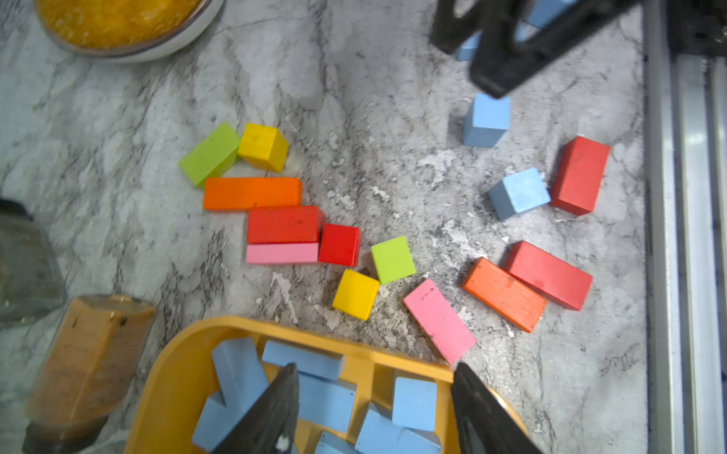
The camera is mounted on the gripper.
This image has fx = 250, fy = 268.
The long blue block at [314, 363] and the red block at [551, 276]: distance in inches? approx. 7.7 inches
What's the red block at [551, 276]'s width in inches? approx. 1.2 inches
